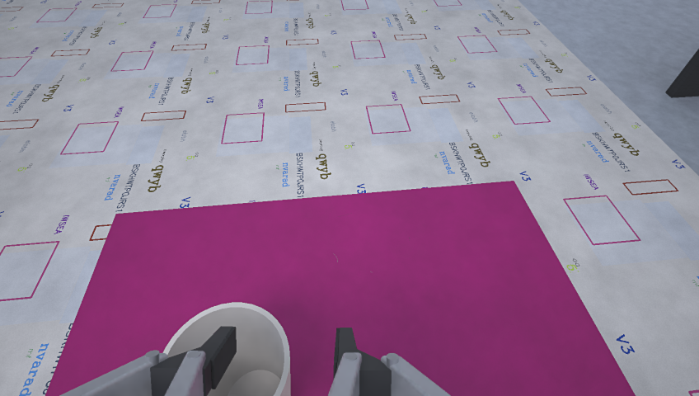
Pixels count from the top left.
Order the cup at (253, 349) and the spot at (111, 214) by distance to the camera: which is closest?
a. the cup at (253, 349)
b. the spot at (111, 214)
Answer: a
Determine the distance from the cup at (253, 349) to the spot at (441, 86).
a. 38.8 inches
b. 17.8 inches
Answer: b
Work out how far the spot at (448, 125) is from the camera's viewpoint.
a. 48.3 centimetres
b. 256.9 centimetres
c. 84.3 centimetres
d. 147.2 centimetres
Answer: a
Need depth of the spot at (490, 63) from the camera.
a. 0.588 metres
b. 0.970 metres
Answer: a
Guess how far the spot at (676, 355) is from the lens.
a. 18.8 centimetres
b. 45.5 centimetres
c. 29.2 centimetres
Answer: c
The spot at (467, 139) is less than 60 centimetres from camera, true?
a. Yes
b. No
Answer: a
